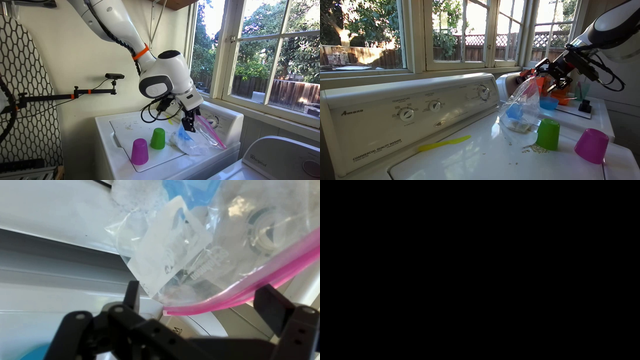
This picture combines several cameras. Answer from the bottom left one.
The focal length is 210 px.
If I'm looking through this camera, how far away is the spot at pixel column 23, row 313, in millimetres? 277 mm.
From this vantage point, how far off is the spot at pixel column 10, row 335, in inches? 11.1 in.
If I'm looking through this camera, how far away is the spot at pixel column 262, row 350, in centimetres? 8.9 cm.
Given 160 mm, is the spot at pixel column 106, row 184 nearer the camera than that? No.
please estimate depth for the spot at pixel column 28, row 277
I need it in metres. 0.277 m.
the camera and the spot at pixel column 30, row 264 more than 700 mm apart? No.
